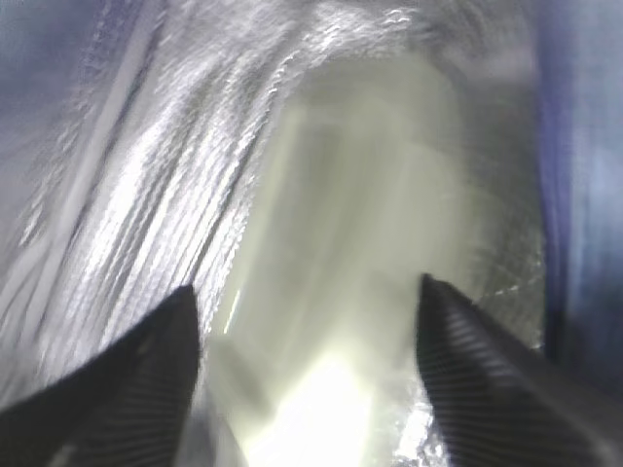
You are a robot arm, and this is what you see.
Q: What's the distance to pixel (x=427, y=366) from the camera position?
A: 0.113 metres.
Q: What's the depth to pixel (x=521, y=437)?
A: 0.070 metres.
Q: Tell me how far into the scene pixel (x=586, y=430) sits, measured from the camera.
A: 0.062 metres.
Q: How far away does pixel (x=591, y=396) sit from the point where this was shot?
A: 0.072 metres.
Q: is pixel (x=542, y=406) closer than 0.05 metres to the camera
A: Nope.
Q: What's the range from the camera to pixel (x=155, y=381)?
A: 0.090 metres.
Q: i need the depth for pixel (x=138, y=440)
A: 0.081 metres.
